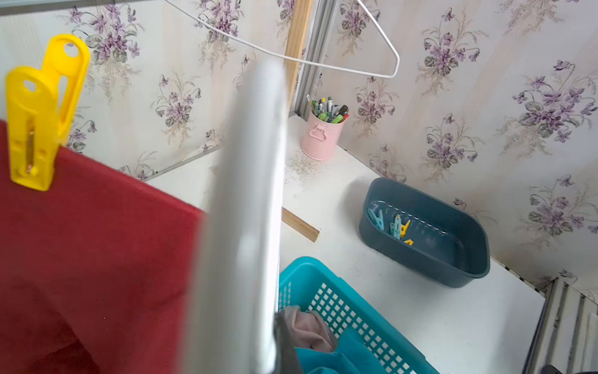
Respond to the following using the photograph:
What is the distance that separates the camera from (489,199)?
0.765m

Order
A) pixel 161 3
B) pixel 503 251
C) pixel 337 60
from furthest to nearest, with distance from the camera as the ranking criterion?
pixel 337 60 > pixel 503 251 > pixel 161 3

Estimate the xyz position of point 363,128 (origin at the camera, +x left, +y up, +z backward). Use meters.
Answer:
(-0.183, 0.163, -0.903)

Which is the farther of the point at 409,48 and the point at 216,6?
the point at 409,48

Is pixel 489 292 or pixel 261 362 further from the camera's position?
pixel 489 292

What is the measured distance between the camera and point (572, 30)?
0.557 meters

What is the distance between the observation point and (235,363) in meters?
0.074

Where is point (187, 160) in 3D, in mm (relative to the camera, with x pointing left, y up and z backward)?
(283, 64, -736)

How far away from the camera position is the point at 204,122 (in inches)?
28.43

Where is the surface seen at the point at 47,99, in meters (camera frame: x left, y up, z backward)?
(0.073, 0.024, -0.079)

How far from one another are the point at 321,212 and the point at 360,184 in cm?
15.6

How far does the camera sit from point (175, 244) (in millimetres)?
140

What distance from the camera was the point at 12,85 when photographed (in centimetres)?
7.3

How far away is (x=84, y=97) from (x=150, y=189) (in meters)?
0.482

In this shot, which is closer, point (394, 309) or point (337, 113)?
point (394, 309)

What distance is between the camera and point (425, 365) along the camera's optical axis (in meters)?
0.428

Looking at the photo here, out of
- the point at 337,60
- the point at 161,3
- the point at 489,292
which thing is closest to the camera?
the point at 161,3

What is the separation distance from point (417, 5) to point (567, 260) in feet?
1.953

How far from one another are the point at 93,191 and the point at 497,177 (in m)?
0.808

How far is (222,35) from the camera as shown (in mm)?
621

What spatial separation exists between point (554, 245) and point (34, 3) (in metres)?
1.004

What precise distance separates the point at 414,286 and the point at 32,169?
0.651m

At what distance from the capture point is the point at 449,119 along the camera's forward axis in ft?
2.437
